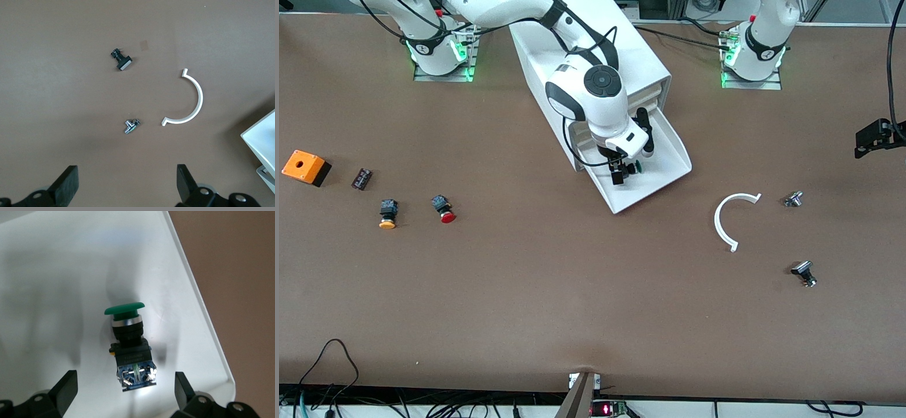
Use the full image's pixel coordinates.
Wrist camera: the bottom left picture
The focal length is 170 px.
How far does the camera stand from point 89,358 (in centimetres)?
18.3

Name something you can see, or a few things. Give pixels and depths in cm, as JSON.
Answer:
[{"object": "button", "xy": [128, 340], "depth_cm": 16.1}, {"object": "white drawer floor", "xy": [51, 276], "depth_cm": 17.9}]

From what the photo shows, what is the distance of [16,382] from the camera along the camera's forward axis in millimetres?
177

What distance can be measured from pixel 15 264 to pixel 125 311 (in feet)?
0.432

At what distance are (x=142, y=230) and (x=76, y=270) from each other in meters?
0.086

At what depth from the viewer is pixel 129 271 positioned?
0.184m

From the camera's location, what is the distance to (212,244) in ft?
0.795

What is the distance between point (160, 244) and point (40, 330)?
161 millimetres

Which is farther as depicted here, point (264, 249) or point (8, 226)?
point (264, 249)

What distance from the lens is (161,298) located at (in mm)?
186

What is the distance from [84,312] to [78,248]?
0.229 feet

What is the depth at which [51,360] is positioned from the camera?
0.592ft

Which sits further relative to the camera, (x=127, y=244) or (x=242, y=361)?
(x=242, y=361)

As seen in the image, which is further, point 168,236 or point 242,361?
point 242,361

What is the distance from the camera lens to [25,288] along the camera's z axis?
0.177 m

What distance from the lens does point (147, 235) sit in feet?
0.603

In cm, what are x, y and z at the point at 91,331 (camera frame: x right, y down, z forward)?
(-5.2, 1.7, 18.3)

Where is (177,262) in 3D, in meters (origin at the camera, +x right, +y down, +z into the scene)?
(0.044, -0.059, 0.187)
